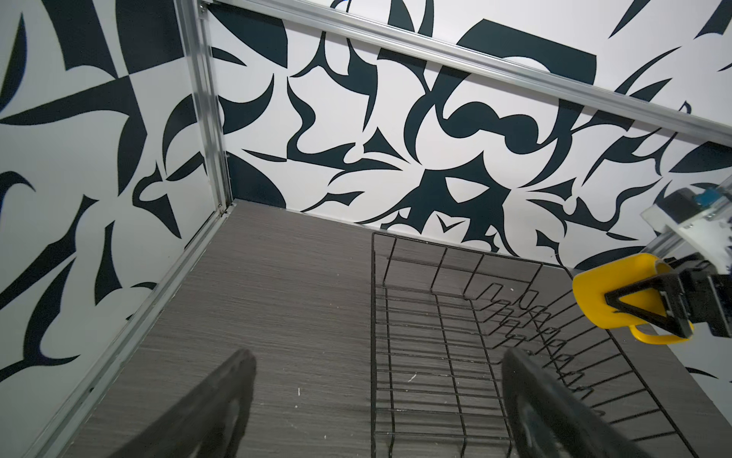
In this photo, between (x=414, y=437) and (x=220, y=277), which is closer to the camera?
(x=414, y=437)

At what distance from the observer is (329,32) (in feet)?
1.524

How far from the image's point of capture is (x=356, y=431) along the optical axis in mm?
368

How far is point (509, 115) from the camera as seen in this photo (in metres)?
0.548

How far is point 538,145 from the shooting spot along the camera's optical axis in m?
0.584

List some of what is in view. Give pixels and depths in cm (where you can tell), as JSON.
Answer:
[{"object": "yellow mug", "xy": [610, 283], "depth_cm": 36.1}, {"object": "black wire dish rack", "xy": [374, 317]}]

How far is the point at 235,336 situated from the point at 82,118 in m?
0.342

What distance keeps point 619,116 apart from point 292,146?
71.5cm

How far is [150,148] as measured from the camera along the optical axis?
42.5 cm

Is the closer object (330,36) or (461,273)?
(330,36)

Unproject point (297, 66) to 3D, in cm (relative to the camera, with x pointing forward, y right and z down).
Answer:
(49.8, -15.3, -27.8)

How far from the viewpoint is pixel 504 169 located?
24.48 inches

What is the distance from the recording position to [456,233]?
0.735 m

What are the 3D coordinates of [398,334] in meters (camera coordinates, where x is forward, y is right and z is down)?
(0.488, 0.044, 0.206)

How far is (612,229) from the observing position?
72.0 centimetres

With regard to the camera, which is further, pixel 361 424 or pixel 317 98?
pixel 317 98

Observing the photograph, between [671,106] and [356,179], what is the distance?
0.678 metres

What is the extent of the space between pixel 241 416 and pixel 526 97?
0.638 m
